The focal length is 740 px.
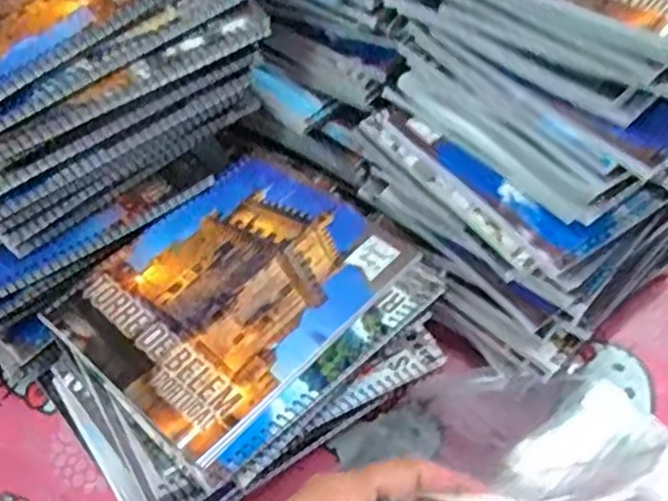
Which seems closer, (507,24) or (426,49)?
(507,24)

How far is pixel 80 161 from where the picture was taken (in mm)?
439

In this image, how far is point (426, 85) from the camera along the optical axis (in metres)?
0.48

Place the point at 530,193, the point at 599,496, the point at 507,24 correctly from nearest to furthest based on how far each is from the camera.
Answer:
1. the point at 507,24
2. the point at 530,193
3. the point at 599,496

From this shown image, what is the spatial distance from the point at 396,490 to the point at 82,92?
0.28 m

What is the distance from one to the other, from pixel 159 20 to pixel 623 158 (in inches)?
10.56

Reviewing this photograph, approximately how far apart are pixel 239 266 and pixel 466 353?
0.19 metres

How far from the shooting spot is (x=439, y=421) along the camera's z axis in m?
0.55

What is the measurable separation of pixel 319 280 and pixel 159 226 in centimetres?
11.5

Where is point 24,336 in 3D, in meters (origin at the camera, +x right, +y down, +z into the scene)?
(-0.217, 0.060, 0.492)

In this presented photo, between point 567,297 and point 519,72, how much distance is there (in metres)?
0.13

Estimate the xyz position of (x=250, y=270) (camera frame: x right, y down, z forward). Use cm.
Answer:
(-5.4, 1.3, 46.9)

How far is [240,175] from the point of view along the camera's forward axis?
1.692 ft

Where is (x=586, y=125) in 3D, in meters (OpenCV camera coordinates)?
(0.129, -0.064, 0.412)

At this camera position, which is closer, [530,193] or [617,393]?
[530,193]

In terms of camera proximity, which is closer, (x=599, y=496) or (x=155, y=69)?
(x=155, y=69)

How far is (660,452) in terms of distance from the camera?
546 mm

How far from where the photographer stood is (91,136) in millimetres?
436

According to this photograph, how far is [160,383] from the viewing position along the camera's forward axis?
415mm

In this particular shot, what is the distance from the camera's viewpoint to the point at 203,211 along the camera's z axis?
1.622 feet

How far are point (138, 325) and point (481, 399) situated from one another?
26.3cm

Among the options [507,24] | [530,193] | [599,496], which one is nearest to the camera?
[507,24]

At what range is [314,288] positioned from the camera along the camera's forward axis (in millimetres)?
465
